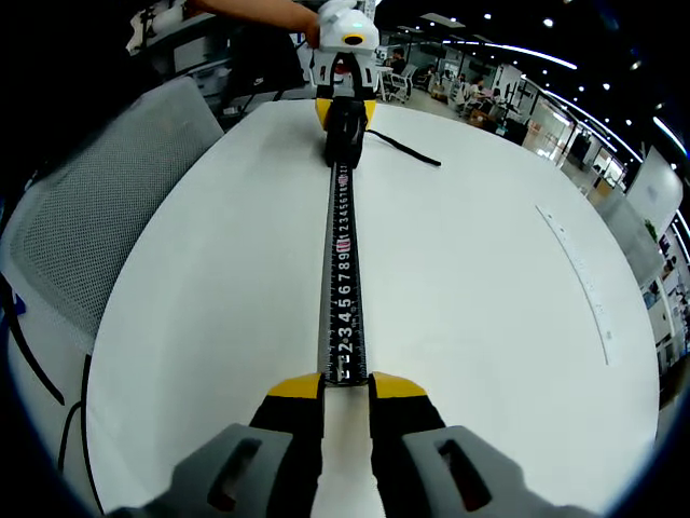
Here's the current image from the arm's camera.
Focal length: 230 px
Is the case at [343, 138] further back in the scene than the point at [198, 272]? Yes or no?
Yes

Tell me how far into the scene the blade at [343, 280] sits, measured from the camera. Measure in meters. Just the number.
0.160

How far away does the point at [526, 178] sit from the point where this was shot, in meters? Just the number.
0.372

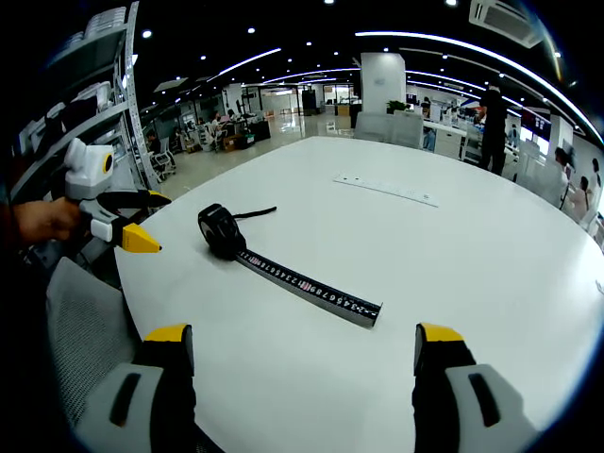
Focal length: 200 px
Is the point at [352, 145] further back in the scene than the case at [223, 229]? Yes or no?
Yes

Tell me how far into the scene the point at [228, 355] sits, measured from the camera. Measure in meters. Just the number.
0.194

How far away does the point at [175, 305] sit from the point where this was shot, in meters? Just the number.
0.252

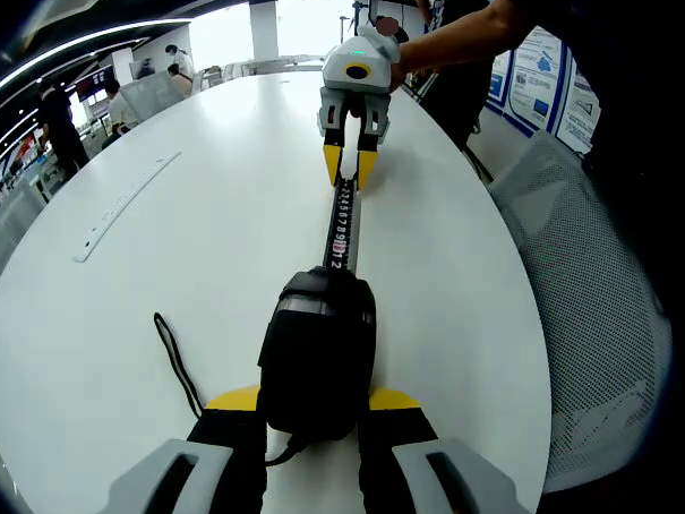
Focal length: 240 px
Is the point at [224, 77] further back in the scene than the black tape measure at [317, 352]? Yes or no?
Yes

Tell me how far into the scene the point at [378, 348] sits, measured from the camera. Measure in meters. Just the number.
0.169

How far away does the point at [342, 224] sit from the point where this was shot, in meters? Just the number.
0.243

